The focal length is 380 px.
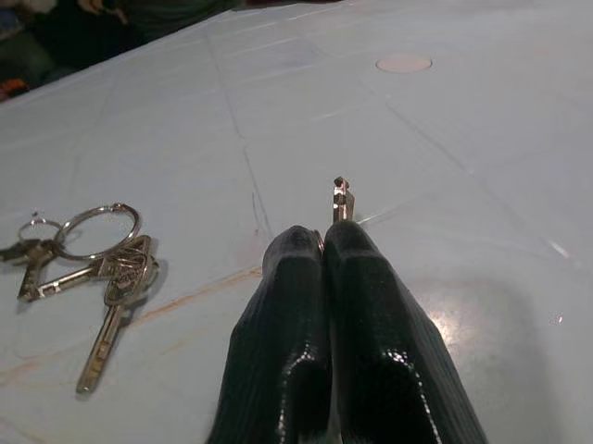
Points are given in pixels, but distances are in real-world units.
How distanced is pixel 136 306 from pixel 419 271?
11.0 cm

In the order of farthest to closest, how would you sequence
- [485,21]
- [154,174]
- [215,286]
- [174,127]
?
1. [485,21]
2. [174,127]
3. [154,174]
4. [215,286]

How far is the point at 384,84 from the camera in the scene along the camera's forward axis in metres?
0.288

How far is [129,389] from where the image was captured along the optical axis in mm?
122

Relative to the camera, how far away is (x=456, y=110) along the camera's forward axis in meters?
0.240

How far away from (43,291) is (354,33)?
1.271ft

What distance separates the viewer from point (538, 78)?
0.260 m

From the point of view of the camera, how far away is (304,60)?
363 millimetres

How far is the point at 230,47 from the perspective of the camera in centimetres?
43.7

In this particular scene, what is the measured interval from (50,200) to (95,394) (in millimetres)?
136

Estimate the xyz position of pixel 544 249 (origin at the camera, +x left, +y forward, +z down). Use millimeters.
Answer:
(-93, 140, 12)

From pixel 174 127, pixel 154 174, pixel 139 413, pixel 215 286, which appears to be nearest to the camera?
pixel 139 413

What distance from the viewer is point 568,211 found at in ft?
0.505

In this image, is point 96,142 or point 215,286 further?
point 96,142

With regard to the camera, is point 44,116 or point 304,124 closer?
point 304,124

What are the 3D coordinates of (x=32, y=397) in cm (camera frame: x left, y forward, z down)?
(8.6, 12.5, 6.0)

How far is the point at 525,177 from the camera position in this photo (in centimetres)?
17.6

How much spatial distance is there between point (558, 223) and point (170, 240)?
16.5cm

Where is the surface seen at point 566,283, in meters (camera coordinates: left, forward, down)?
(-0.092, 0.128, 0.023)

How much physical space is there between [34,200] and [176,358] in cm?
15.2

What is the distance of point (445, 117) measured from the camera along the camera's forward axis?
234mm

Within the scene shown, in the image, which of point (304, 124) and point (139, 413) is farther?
point (304, 124)

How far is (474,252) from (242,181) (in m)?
0.120
